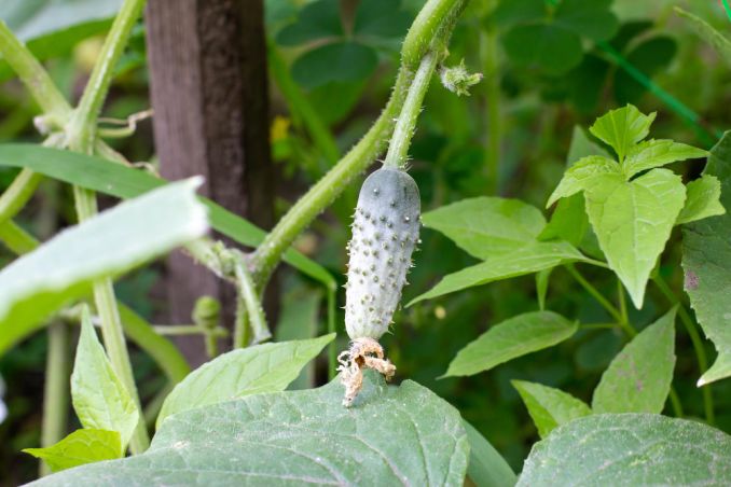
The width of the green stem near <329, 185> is 11 mm.
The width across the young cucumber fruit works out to 24 mm.
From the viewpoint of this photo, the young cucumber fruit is 505 mm away.
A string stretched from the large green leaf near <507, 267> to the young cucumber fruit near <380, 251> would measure 56 mm.
